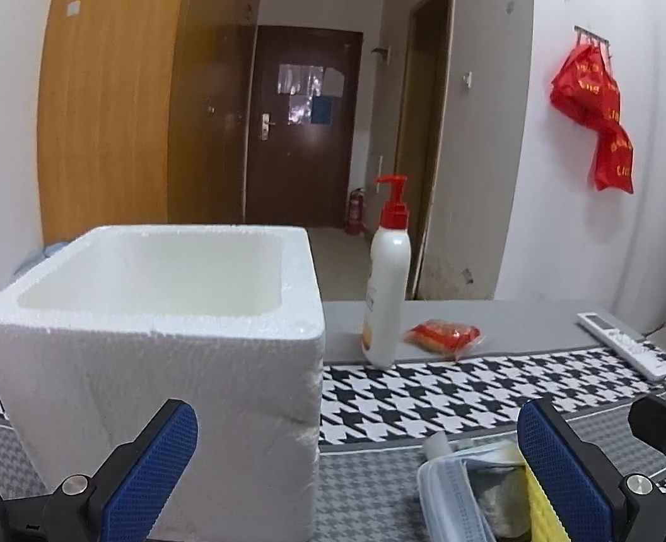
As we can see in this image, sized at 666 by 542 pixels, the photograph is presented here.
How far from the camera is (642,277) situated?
154.2cm

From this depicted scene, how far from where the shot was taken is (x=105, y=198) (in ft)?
4.17

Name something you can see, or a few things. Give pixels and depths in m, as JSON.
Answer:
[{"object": "houndstooth cloth", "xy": [417, 398], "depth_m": 0.362}]

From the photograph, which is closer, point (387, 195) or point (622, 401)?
point (622, 401)

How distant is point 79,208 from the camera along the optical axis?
1265 mm

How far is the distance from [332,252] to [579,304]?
2702mm

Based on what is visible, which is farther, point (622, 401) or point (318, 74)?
point (318, 74)

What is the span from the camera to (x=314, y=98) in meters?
3.56

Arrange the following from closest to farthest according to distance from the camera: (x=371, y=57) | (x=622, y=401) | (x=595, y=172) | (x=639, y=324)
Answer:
(x=622, y=401), (x=595, y=172), (x=639, y=324), (x=371, y=57)

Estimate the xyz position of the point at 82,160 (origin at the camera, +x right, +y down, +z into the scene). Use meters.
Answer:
(-0.950, -0.424, 1.204)

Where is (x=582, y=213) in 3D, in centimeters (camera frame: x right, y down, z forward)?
(104.0, -25.5, 137.6)

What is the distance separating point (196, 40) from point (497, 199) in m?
1.42

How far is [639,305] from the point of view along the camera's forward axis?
5.256ft

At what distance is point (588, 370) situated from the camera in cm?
40.7

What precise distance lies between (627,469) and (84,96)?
5.581 feet

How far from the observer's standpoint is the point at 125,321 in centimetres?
14.3

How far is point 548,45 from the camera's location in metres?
1.13

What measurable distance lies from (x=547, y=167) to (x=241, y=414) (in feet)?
4.93
